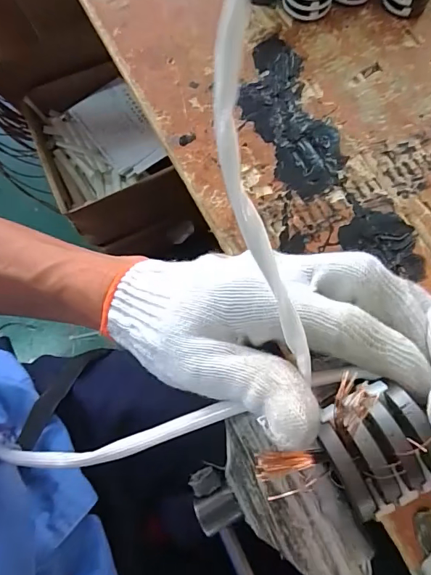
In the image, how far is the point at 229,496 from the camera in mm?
256

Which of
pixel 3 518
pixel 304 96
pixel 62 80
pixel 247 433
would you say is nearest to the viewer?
pixel 247 433

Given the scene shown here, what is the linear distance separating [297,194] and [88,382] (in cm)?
29.2

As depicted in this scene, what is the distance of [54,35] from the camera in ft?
2.810

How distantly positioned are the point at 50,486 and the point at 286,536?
0.917 ft

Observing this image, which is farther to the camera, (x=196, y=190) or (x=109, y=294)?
(x=196, y=190)

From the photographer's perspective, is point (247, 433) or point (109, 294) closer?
point (247, 433)

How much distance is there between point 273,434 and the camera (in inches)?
6.68

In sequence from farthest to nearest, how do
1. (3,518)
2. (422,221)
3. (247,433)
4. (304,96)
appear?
1. (304,96)
2. (422,221)
3. (3,518)
4. (247,433)

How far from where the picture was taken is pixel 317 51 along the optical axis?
419 mm

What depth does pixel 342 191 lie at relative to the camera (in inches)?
14.86

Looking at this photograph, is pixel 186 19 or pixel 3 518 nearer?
pixel 3 518

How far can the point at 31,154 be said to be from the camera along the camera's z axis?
3.519ft

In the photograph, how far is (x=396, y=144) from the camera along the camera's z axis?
38.7cm

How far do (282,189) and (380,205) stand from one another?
8.9 cm

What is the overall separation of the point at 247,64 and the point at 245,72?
0.011 m

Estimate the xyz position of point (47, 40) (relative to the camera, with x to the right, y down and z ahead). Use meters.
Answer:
(-0.343, -0.507, 0.864)

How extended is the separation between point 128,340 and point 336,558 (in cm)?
14.3

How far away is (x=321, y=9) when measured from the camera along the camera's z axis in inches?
16.43

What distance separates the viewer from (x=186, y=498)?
0.557 m

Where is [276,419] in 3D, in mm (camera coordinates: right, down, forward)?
(24, 52, 170)

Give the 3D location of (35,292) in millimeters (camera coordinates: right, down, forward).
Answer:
(-110, 3, 269)

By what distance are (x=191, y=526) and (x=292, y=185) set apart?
0.434 m
